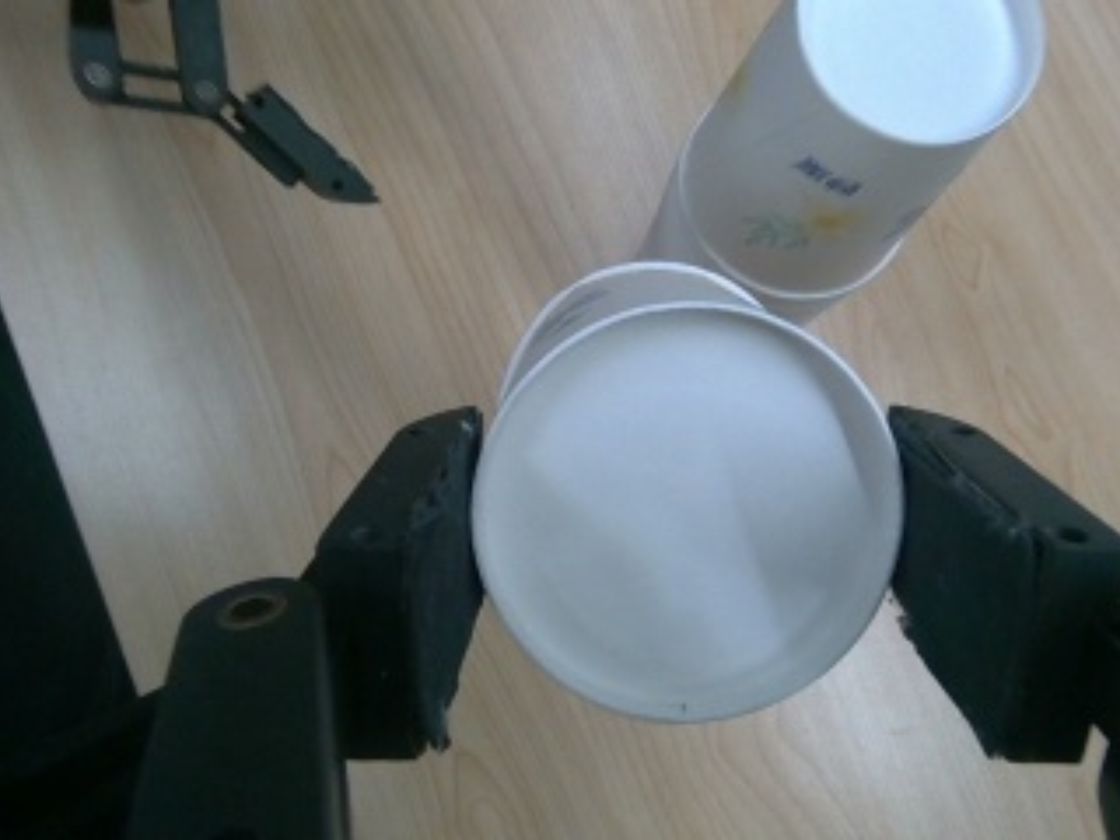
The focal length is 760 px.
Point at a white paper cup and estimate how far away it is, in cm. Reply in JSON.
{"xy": [684, 495], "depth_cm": 8.9}
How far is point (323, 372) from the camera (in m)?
0.311
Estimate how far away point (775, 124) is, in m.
0.171
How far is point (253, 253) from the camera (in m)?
0.315
